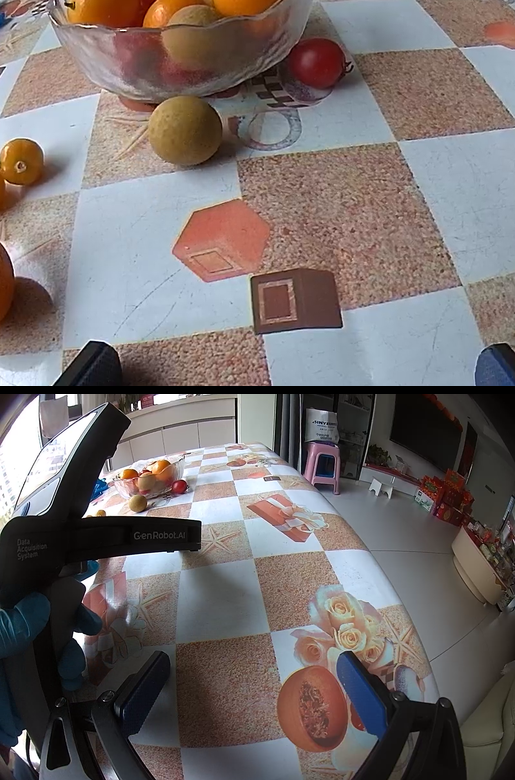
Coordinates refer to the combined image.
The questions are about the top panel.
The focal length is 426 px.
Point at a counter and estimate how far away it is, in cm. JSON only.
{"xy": [466, 201], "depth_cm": 14.4}
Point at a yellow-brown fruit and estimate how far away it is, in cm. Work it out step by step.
Position in the image: (185, 130)
Opposite edges: (158, 155), (211, 107)
Apparent size = √((211 - 158)² + (155 - 107)²) = 72 px
Actual size ≈ 2.6 cm
Distance = focal length × actual size / apparent size = 426 × 2.6 / 72 = 15.4 cm
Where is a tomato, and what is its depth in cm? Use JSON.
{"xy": [317, 63], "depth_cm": 17.1}
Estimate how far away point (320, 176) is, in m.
0.152
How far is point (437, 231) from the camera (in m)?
0.137
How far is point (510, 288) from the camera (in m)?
0.123
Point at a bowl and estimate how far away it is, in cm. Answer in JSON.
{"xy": [185, 29], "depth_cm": 13.4}
